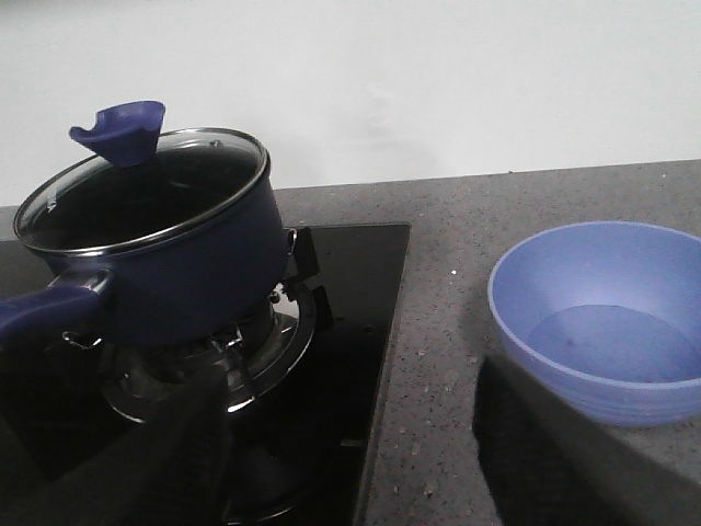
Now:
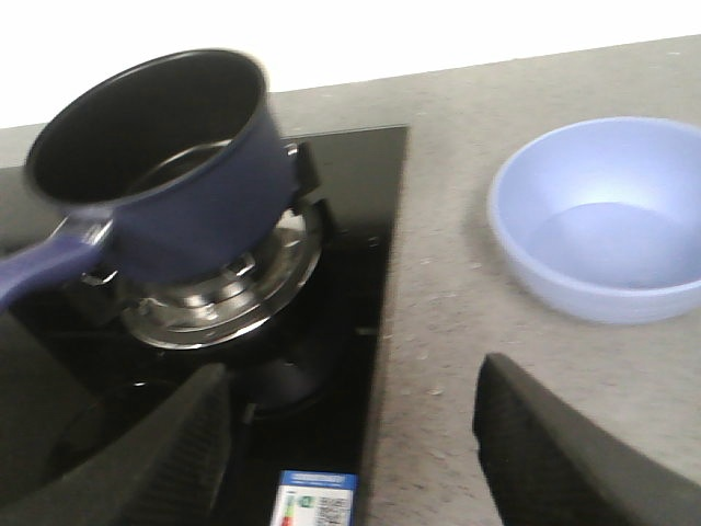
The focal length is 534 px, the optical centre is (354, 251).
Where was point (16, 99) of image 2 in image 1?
[31, 177]
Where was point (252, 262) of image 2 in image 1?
[241, 335]
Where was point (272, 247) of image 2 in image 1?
[264, 327]
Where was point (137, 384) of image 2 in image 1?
hidden
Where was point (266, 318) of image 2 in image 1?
[251, 399]
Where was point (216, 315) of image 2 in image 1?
hidden
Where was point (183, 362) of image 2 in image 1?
hidden
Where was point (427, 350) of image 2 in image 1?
[420, 445]
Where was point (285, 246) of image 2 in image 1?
[277, 330]
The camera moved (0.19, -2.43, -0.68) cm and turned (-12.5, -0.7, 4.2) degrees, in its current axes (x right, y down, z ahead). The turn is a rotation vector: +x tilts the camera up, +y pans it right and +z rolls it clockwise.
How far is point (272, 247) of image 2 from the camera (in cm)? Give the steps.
Same point in image 1: (264, 327)
Lens distortion: small
Without the rotation = (264, 327) rotated by (12.5, 0.7, -4.2) degrees = (273, 216)
Parallax in y = 216 − 247 = -31 px
Pixels from centre = 216 − 251 = -35 px
Depth = (focal length × move down − pixels from centre × move ahead) ÷ parallax = (534 × (-2.43) − (-35) × (-0.68)) ÷ (-31) = (-1297.62 − 23.8) ÷ (-31) = -1321.42 ÷ (-31) = 42.6 cm
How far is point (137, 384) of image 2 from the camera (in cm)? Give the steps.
Same point in image 1: hidden, so can't triangulate
Estimated depth ≈ 39.7 cm
